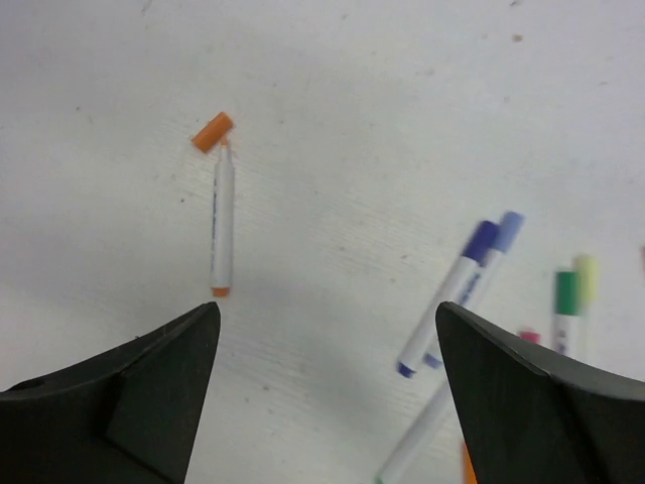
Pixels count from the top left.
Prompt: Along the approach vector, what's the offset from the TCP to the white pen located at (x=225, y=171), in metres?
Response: 0.137

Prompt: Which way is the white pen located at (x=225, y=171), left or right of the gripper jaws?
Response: left

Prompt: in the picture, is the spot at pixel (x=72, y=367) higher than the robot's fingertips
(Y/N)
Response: N

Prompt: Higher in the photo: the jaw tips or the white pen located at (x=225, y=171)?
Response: the white pen located at (x=225, y=171)

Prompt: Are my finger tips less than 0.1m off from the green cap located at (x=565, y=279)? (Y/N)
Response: N

